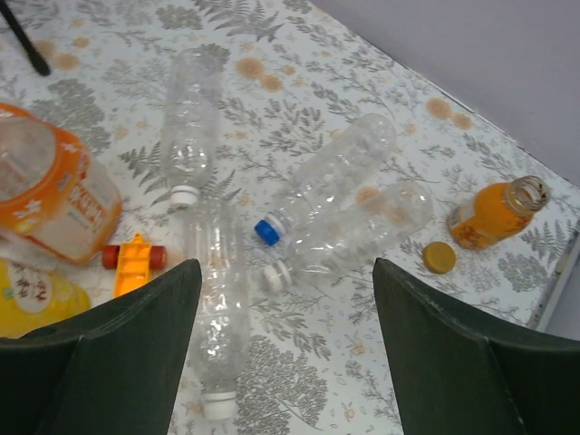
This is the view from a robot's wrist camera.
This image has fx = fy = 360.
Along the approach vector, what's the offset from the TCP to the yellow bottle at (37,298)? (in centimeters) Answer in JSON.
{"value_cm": 4.9}
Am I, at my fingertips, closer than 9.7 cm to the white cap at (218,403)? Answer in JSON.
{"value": false}
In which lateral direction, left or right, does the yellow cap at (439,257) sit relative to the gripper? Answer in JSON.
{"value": "right"}
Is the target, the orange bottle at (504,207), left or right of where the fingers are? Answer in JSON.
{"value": "right"}
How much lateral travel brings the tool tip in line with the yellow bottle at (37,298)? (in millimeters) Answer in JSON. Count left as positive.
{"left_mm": 197}
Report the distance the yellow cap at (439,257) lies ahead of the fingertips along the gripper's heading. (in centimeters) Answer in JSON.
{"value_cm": 16.7}
